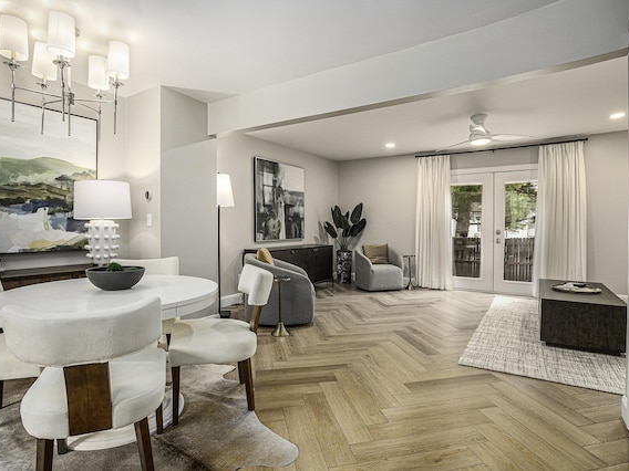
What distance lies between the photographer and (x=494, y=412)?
2109 millimetres

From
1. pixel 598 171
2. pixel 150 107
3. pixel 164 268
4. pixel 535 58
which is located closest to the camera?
pixel 535 58

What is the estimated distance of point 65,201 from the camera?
333cm

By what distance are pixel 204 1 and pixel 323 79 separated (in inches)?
48.5

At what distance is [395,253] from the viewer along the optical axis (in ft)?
20.9

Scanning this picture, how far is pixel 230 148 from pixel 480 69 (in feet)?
11.3

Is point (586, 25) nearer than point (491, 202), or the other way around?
point (586, 25)

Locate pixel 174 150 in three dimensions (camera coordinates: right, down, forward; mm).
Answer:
(-1434, -870, 3629)

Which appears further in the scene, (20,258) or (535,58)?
(20,258)

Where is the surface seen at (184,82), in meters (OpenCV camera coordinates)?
(-1.25, -1.47, 3.39)

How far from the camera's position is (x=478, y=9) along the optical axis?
2.20 m

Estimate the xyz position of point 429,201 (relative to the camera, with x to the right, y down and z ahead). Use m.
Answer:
(2.09, -0.62, 6.28)

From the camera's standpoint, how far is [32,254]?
316 cm

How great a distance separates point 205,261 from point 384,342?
7.09ft

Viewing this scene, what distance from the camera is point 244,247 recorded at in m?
5.20

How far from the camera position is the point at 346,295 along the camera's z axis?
18.6 feet

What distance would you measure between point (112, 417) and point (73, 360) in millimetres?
279

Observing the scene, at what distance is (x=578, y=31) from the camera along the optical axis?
2077 mm

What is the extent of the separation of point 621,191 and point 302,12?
17.4ft

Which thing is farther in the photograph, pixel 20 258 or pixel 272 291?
pixel 272 291

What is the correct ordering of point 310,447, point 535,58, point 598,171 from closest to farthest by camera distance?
point 310,447 → point 535,58 → point 598,171

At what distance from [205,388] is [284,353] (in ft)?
2.79

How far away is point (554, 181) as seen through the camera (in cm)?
524
